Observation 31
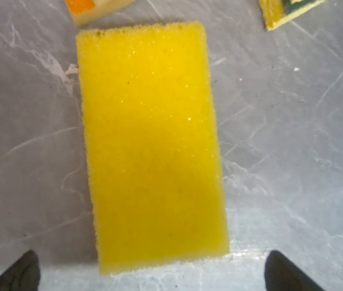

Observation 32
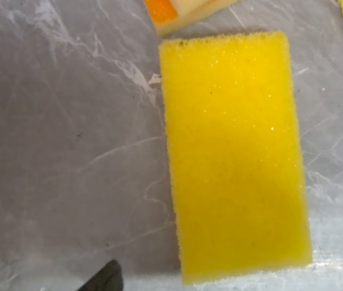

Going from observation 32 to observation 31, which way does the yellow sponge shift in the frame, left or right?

Left.

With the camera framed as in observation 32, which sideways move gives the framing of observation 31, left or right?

Right.

